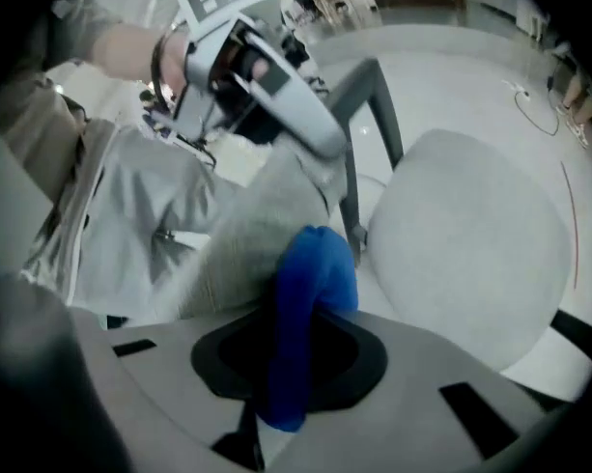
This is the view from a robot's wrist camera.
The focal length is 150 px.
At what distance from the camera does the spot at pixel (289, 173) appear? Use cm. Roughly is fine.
11

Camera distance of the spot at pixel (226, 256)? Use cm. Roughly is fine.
8

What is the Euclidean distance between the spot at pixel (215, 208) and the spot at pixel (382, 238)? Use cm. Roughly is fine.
37

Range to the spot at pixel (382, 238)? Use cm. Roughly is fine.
24

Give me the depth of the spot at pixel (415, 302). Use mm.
183

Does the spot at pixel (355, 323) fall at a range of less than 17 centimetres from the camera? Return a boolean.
True

